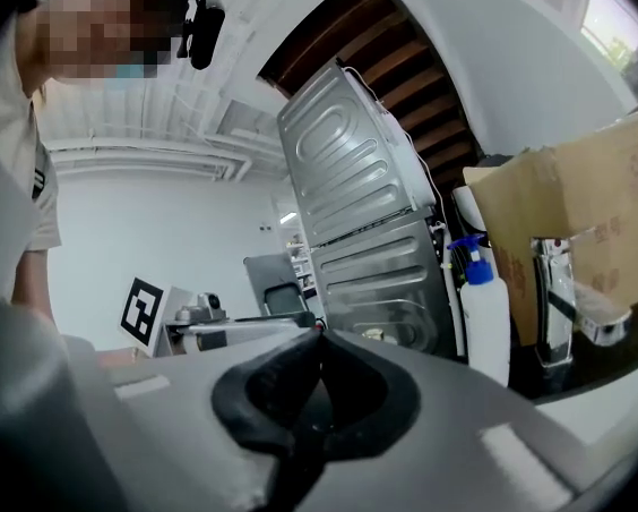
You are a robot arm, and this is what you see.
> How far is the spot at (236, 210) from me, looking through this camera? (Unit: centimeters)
It's about 210.5 cm away.
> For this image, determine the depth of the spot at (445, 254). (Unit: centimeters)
Estimated at 45.4 cm.
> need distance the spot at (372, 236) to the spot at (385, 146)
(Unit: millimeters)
roughly 316 mm
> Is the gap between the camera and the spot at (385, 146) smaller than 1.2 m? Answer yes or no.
yes
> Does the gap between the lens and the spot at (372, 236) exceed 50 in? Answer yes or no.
no
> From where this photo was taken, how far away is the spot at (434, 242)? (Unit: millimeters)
Maybe 462 mm.
